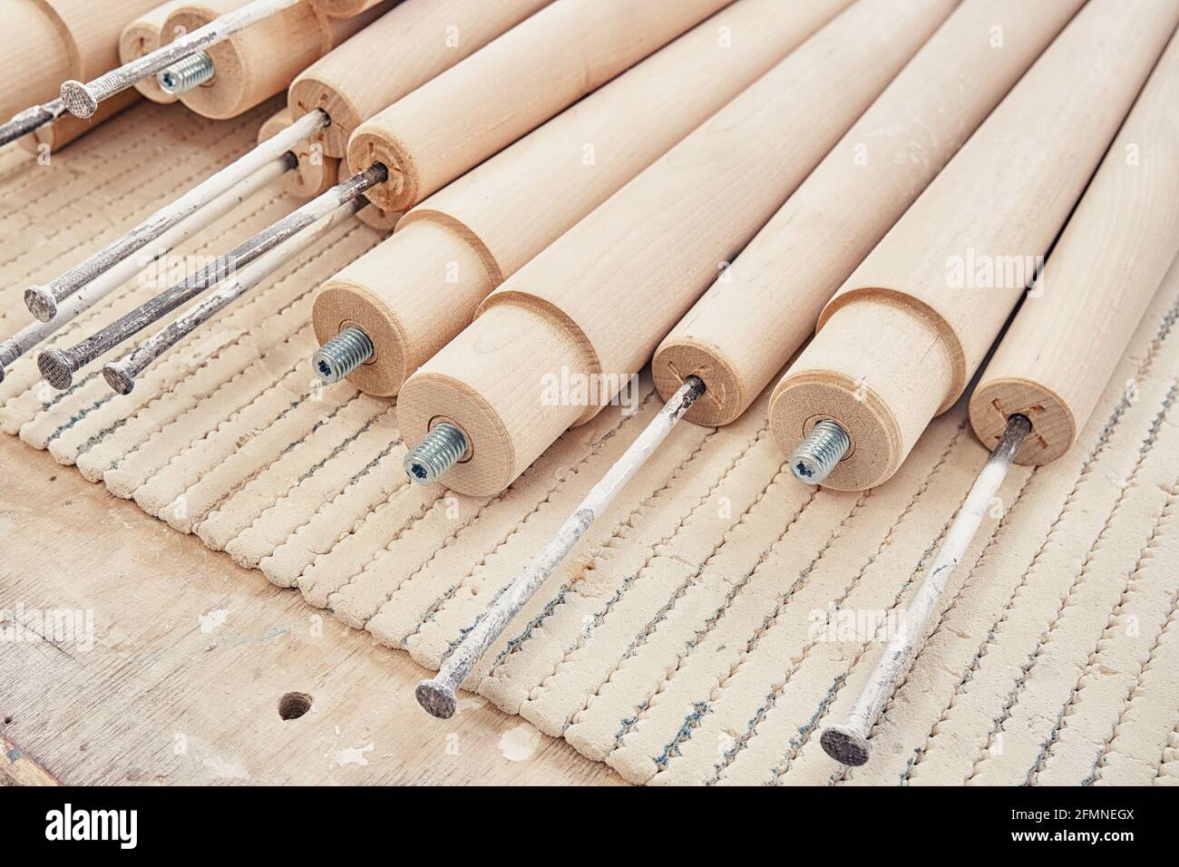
Query: Which one is closer to the lens, the nail shaft at (923, 604) or the spot at pixel (467, 158), in this image?
Result: Closer: the nail shaft at (923, 604)
Query: In this picture, how far from the camera is the spot at pixel (248, 74), in meters?
Result: 0.582 m, roughly.
Query: Camera-to-spot at pixel (1164, 404) range, in meters?
Result: Somewhere near 0.550 m.
Query: How far away does the spot at pixel (720, 168) sit from the point where this was shot, in meters?
Result: About 0.563 m.
Query: Please estimate how far the spot at pixel (467, 158) lies from the nail shaft at (923, 604). Report lengths in meters.
Result: My estimate is 0.205 m.
